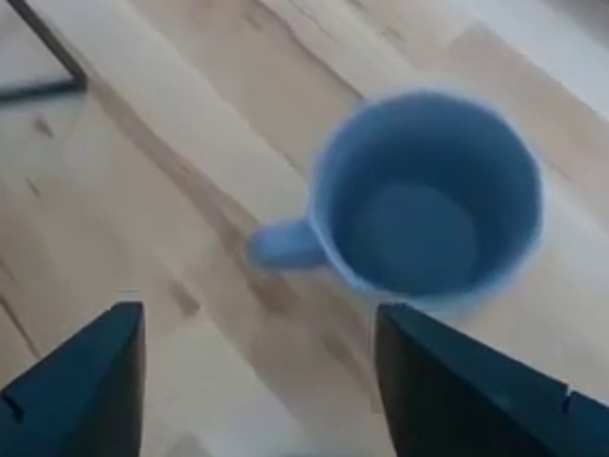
width of the pale periwinkle-blue plastic cup (centimeters): 8.9
nearer the camera, the handle or the pale periwinkle-blue plastic cup: handle
point-to-point distance the handle at pixel 284,245–the pale periwinkle-blue plastic cup at pixel 419,226 (centimeters): 9.8
